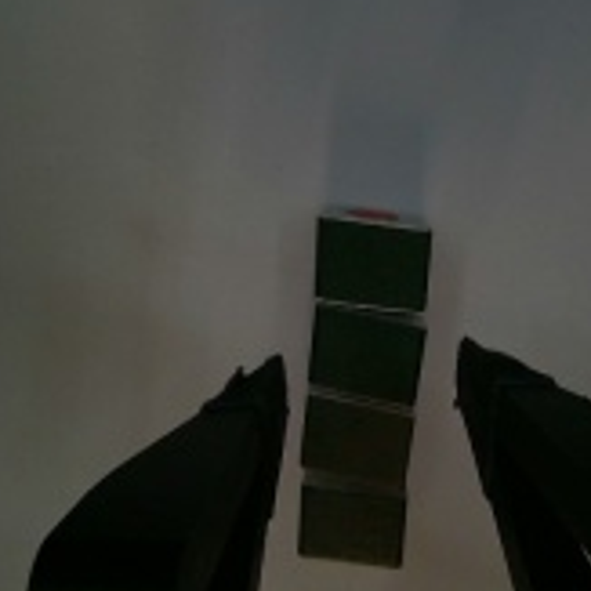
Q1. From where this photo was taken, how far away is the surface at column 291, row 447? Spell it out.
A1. two hundred ten millimetres

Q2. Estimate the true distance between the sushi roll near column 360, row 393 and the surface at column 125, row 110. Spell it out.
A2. one hundred ten millimetres

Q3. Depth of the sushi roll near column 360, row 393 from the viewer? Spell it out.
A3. one hundred seventy-seven millimetres

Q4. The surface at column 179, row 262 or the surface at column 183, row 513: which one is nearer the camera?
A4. the surface at column 183, row 513

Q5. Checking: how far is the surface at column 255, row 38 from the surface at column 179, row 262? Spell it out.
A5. sixty-four millimetres

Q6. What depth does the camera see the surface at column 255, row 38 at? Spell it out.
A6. one hundred ninety-seven millimetres

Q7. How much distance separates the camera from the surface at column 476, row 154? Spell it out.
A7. one hundred ninety-two millimetres

